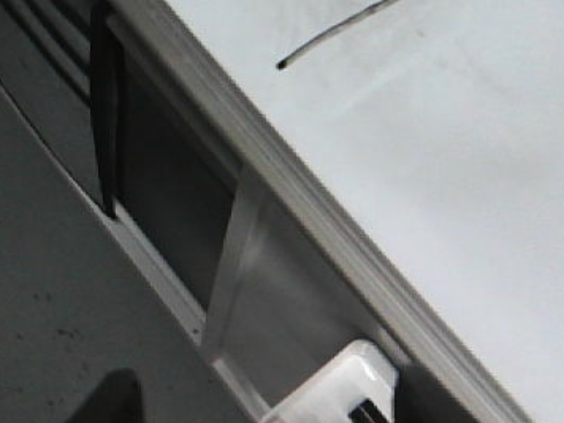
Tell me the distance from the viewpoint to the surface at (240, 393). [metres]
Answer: The depth is 0.691 metres.
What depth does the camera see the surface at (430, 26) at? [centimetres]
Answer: 28.5 centimetres or so.
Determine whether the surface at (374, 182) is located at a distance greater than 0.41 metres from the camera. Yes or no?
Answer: no
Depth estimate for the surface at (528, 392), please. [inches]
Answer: 11.0 inches or so.
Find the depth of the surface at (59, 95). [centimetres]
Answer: Roughly 62.1 centimetres.
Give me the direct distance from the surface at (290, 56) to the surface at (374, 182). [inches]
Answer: Straight line: 2.5 inches.
